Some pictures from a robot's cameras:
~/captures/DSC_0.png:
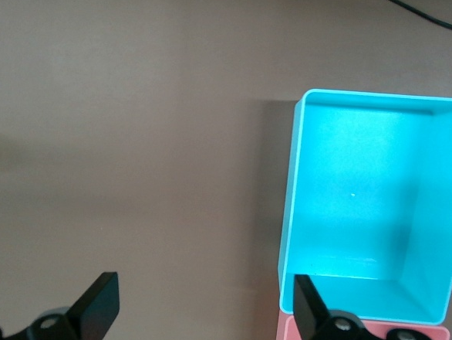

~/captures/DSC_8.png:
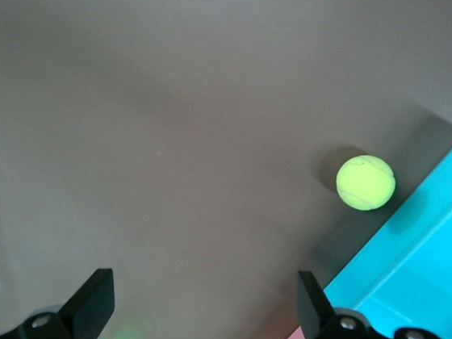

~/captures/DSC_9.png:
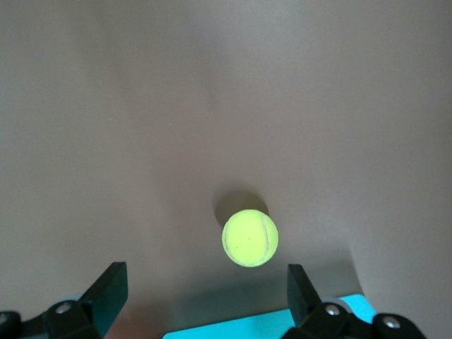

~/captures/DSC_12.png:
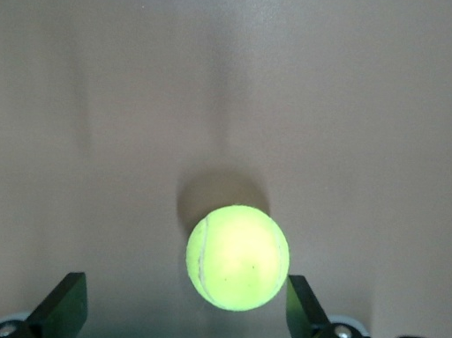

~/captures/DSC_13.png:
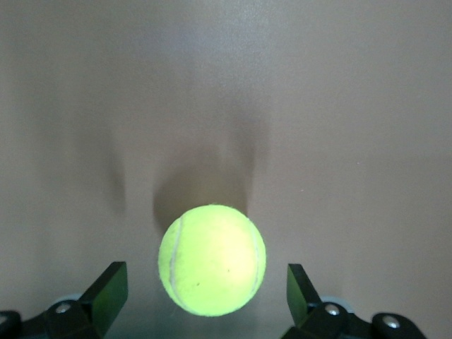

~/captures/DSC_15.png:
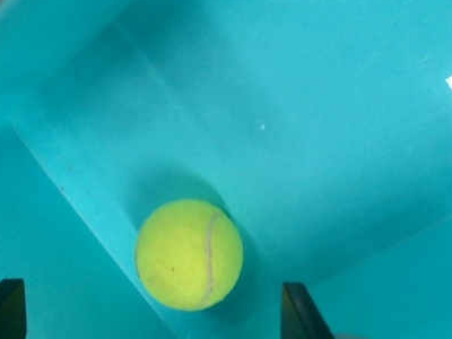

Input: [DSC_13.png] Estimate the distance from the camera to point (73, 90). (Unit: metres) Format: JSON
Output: {"answer_m": 0.174}
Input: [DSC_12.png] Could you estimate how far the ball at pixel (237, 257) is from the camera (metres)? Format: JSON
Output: {"answer_m": 0.191}
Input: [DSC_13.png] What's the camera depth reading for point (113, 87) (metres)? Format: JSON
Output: {"answer_m": 0.177}
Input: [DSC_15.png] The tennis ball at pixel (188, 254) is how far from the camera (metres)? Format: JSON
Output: {"answer_m": 0.249}
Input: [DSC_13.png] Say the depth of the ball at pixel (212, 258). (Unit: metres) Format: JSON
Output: {"answer_m": 0.140}
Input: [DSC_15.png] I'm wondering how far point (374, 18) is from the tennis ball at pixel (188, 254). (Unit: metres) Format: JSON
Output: {"answer_m": 0.164}
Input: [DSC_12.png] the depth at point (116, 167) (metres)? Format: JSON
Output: {"answer_m": 0.239}
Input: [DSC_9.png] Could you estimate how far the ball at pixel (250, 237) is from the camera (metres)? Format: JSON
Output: {"answer_m": 0.297}
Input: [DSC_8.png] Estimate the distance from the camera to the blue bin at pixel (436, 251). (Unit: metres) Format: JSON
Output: {"answer_m": 0.422}
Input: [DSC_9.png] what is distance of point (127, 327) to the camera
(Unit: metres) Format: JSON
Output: {"answer_m": 0.425}
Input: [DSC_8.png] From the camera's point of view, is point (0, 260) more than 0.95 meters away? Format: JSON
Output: {"answer": false}
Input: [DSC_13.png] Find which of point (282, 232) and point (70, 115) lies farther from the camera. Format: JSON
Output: {"answer": "point (282, 232)"}
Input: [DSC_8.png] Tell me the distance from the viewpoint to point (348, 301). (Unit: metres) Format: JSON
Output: {"answer_m": 0.381}
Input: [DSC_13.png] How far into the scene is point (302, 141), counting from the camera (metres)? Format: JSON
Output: {"answer_m": 0.200}
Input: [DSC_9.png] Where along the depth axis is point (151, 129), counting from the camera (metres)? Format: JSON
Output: {"answer_m": 0.346}
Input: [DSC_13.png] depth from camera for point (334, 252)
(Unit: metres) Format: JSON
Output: {"answer_m": 0.220}
